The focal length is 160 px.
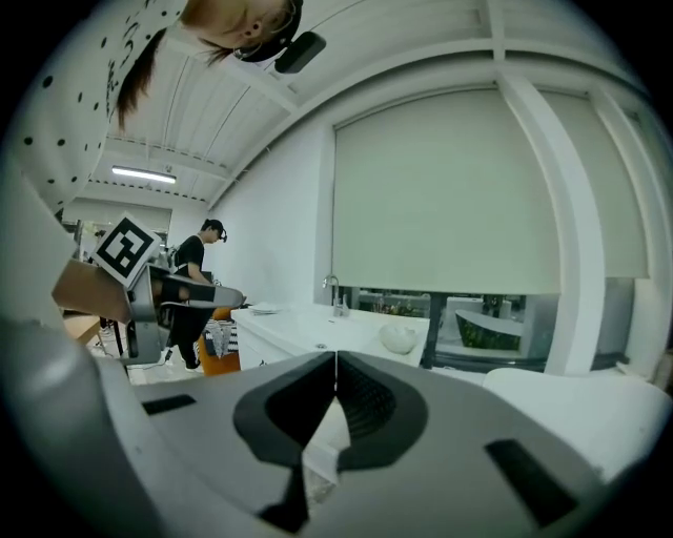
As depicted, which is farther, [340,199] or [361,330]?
[340,199]

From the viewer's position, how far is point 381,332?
59.5cm

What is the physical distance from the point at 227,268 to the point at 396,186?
2.61 metres

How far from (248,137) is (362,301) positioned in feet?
8.36

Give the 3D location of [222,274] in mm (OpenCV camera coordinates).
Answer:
(-2036, 86, 2459)

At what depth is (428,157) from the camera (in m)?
0.83

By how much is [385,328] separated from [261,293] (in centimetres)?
139.4

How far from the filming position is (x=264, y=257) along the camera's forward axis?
1560mm

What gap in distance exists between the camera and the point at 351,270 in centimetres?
115.3

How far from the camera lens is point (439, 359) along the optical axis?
34.58 inches

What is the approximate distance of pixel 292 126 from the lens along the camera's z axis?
4.868 ft

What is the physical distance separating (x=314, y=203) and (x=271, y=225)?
1.982 feet

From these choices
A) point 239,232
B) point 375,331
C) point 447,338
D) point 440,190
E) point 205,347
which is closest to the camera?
point 375,331

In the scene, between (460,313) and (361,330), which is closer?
(361,330)

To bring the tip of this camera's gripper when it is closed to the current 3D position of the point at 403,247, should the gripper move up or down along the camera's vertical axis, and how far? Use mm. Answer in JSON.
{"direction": "up", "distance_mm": 193}

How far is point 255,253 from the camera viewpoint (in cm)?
169.8

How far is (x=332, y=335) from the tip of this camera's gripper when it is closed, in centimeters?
69.7

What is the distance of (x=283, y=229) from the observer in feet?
4.55

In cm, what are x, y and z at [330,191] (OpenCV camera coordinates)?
(-5.8, -66.8, 127.4)

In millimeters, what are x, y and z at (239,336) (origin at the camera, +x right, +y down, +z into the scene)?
(-616, 420, 863)

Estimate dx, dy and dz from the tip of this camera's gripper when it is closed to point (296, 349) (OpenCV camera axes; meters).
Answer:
(-0.132, 0.214, 0.387)

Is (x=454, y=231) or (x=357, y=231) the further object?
(x=357, y=231)

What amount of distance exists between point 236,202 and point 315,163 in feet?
6.11

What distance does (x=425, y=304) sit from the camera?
1.22m

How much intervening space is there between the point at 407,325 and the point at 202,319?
760 millimetres

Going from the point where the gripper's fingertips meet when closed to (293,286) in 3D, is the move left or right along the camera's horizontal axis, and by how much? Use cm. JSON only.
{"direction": "left", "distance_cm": 34.6}

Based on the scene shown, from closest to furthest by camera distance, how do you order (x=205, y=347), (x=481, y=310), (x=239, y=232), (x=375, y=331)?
1. (x=375, y=331)
2. (x=205, y=347)
3. (x=481, y=310)
4. (x=239, y=232)
